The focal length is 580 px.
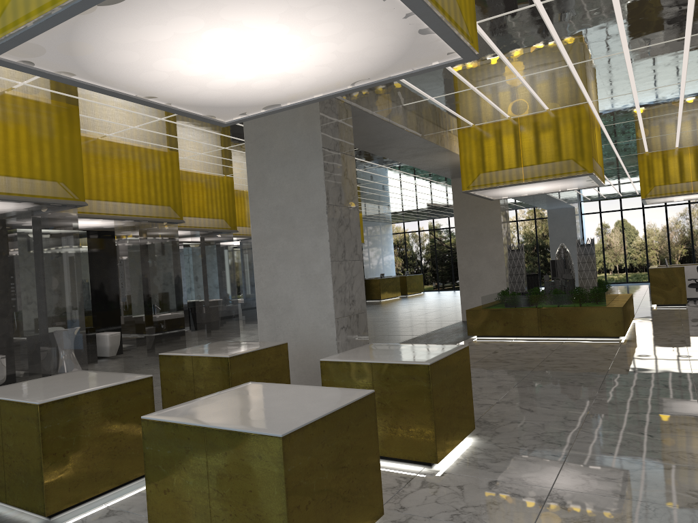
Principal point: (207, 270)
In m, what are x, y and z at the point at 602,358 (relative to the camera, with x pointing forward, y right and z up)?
(12.08, 8.20, -1.83)

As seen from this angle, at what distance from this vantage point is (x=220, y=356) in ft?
25.6

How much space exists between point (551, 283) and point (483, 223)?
463 centimetres

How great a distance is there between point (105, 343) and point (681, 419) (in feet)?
43.8

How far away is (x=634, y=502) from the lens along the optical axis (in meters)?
5.05

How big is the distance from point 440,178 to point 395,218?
66.1ft

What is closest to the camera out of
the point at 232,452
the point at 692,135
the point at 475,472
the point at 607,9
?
the point at 232,452

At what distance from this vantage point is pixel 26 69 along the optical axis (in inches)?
200

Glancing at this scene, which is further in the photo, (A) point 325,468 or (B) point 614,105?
(B) point 614,105

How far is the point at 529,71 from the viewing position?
1157 cm

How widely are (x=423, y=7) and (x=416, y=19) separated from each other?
255mm

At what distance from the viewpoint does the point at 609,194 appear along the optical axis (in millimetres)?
37048

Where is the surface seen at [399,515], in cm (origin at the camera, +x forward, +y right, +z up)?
(513, 168, -216)

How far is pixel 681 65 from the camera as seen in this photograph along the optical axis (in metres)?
11.8

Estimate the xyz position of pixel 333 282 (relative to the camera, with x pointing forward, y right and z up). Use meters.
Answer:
(10.16, 2.20, -0.21)

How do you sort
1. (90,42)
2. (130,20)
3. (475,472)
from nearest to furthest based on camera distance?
(130,20)
(90,42)
(475,472)

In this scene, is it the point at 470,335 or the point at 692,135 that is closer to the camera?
the point at 470,335

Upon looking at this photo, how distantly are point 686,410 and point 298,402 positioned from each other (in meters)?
6.52

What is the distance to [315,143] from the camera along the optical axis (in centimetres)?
1024

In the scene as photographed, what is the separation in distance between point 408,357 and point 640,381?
5.94 metres

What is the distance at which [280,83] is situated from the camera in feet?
19.6

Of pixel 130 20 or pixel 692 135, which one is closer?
pixel 130 20

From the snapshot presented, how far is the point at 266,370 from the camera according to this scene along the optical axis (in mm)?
8406
